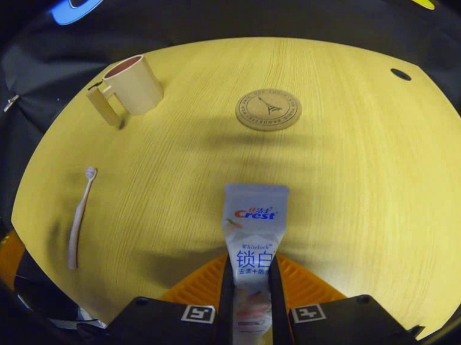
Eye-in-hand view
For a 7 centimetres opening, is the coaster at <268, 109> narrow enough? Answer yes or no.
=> no
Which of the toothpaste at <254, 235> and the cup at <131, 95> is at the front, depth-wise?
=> the toothpaste
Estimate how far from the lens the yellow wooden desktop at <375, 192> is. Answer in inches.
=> 7.2 inches
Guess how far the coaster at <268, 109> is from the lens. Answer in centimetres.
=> 25.6 centimetres
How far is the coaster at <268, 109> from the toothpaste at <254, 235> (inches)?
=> 7.9 inches
